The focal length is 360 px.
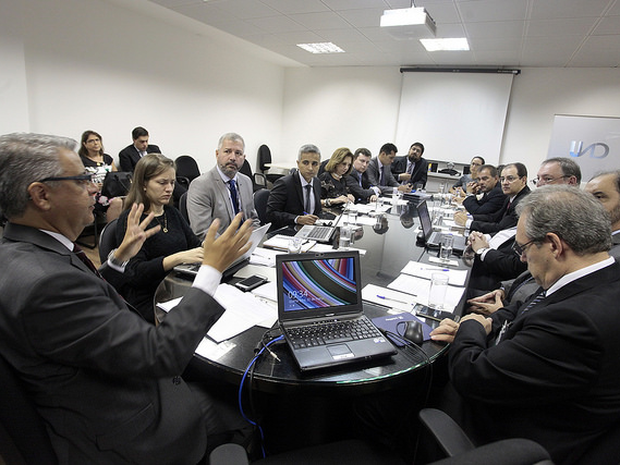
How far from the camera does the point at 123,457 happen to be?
92cm

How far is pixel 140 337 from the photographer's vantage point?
848mm

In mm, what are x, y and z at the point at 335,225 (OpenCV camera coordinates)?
(198, -52, 2858)

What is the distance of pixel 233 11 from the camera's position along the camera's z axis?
4507 millimetres

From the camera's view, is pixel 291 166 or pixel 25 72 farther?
pixel 291 166

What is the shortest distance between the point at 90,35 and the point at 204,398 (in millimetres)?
5171

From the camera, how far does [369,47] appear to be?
595cm

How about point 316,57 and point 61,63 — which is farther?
point 316,57

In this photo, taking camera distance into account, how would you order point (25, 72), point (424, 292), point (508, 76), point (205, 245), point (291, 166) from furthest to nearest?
point (291, 166), point (508, 76), point (25, 72), point (424, 292), point (205, 245)

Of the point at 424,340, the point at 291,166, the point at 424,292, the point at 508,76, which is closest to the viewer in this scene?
the point at 424,340

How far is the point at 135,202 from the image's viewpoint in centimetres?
196

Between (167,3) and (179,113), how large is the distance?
1.94 meters

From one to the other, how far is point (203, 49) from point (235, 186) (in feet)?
15.3

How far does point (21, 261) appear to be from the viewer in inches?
31.8

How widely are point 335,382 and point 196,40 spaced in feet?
21.7

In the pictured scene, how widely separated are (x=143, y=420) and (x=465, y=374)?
903mm

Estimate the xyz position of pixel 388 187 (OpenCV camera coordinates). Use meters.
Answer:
(1.25, -0.71, 5.78)

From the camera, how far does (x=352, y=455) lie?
3.54ft

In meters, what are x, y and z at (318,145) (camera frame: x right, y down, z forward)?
(0.21, -2.05, 8.54)

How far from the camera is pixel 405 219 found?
138 inches

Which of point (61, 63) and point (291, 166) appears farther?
point (291, 166)

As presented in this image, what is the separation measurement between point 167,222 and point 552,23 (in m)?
4.65

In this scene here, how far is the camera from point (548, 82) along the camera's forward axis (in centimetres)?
639
